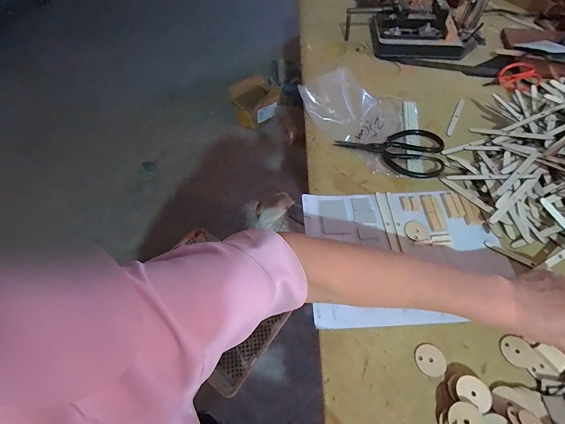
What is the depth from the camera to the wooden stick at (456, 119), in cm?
58.2
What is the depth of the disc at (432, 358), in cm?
34.5
